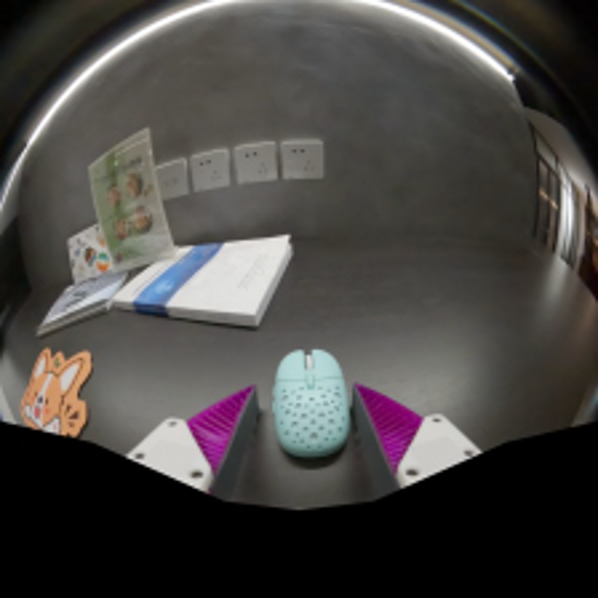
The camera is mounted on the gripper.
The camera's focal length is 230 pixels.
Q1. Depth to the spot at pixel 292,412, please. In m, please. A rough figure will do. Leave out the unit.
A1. 0.15

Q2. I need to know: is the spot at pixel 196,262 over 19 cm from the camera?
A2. Yes.

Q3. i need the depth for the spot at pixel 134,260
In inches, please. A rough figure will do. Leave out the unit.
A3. 18

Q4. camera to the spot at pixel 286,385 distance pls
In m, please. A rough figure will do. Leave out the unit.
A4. 0.18

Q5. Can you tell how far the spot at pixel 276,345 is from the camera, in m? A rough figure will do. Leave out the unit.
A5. 0.26

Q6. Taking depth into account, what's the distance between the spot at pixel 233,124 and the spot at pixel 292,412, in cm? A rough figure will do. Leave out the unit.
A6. 53

